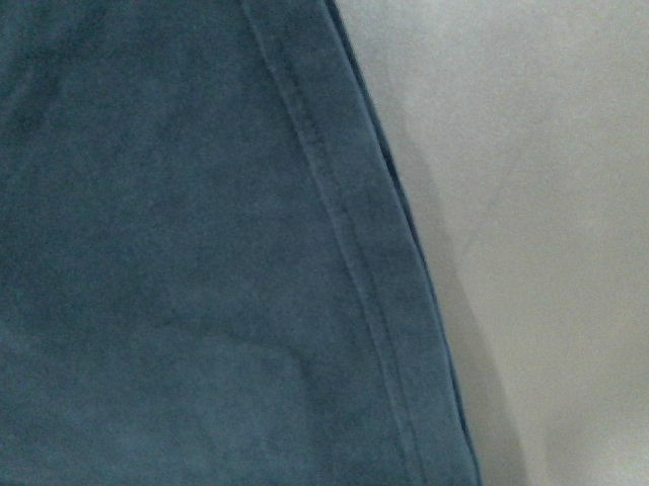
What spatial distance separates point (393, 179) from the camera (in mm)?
138

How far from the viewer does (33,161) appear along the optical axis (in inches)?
6.12

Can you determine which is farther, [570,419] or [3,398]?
[3,398]

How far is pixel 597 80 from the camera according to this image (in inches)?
5.18

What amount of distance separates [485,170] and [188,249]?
9.5 cm

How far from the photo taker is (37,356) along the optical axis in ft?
0.525

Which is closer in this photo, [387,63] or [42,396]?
[387,63]

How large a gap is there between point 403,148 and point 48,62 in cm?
11.6

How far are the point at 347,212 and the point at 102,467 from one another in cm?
12.5

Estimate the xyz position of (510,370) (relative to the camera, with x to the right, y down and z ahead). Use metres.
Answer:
(0.057, 0.040, 0.144)

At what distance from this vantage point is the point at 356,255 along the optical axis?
0.464 feet

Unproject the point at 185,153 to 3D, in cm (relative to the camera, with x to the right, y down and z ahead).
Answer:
(-4.4, -2.8, 14.7)

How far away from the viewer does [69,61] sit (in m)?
0.149

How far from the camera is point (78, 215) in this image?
0.510ft

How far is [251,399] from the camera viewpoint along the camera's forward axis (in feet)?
0.499

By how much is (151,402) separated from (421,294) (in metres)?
0.096

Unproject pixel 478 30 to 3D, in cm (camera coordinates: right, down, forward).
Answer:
(4.4, -6.1, 13.5)

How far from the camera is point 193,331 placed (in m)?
0.152

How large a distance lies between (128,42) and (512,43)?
11.5cm

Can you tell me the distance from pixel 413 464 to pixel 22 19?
0.188 m

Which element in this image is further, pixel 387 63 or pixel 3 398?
pixel 3 398
